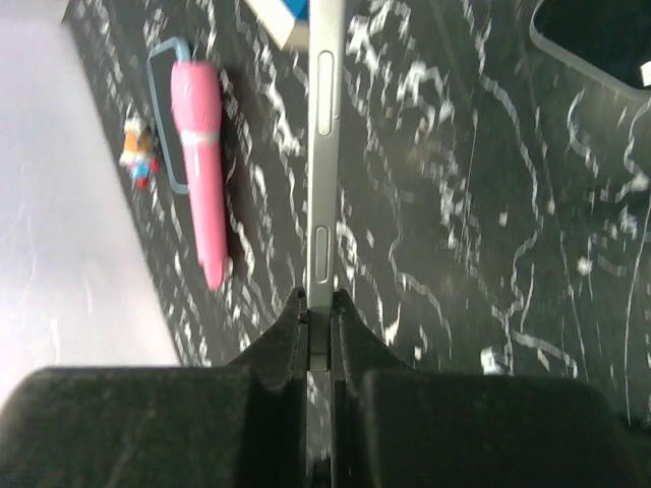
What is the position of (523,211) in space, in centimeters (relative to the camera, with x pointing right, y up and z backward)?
(11.2, 2.1, -22.6)

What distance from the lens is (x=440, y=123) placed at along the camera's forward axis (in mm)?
245

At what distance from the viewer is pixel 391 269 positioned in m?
0.302

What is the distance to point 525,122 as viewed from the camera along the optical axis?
0.697 ft

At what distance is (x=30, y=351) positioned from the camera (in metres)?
0.560

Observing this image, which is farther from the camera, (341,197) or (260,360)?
(341,197)

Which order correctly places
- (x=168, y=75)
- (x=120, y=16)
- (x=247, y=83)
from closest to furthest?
(x=247, y=83) → (x=168, y=75) → (x=120, y=16)

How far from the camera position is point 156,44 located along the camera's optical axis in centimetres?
44.1

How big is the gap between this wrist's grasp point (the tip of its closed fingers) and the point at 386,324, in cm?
18.4

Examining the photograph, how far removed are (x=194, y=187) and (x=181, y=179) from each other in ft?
0.246

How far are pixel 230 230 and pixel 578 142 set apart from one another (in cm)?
33.6

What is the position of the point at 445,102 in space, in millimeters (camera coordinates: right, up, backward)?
(72, 88, -239)

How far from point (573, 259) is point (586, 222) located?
22 mm

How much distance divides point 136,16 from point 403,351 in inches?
18.40

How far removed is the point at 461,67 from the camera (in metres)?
0.227

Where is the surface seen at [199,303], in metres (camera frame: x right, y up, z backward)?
(-0.171, -0.075, -0.541)

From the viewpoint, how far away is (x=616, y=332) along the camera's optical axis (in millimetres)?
209

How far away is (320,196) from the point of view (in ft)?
0.340

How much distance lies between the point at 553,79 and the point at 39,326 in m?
0.676

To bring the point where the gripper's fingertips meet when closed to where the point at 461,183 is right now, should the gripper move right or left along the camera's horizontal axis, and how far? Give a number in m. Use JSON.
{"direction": "right", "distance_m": 0.085}

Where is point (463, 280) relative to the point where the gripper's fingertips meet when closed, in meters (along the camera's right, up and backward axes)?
(0.092, -0.001, -0.114)

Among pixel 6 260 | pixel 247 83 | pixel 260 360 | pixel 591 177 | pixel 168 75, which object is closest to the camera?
pixel 260 360

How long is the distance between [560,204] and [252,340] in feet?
1.180

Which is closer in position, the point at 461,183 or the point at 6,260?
the point at 461,183

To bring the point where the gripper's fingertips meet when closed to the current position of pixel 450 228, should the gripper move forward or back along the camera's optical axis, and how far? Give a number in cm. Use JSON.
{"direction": "forward", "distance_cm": 11.0}

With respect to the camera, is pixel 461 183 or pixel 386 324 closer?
pixel 461 183

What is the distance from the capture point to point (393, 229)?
291 millimetres
